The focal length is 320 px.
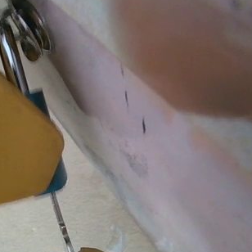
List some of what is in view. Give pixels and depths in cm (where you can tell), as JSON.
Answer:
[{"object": "padlock", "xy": [57, 176], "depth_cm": 7.8}, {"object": "pink tin", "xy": [208, 121]}, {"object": "key", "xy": [63, 222]}, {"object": "shackle", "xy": [6, 46], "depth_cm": 7.7}]

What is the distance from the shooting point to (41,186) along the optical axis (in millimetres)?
72

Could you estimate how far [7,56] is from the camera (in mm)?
77

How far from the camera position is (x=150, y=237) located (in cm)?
14.6

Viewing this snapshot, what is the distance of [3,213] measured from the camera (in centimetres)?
18.2

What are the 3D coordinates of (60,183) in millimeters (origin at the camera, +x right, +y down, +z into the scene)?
(-16, 14, 78)

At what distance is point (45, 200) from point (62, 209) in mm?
13

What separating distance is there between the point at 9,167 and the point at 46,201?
122 millimetres

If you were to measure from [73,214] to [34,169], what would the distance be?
0.108 meters

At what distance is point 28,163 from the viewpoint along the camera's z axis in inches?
2.62

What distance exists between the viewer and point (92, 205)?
16.9cm

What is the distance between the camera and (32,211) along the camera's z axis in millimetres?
177

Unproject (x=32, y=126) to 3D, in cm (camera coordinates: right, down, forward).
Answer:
(-1.9, 0.0, 6.4)

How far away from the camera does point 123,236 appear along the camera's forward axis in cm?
15.7
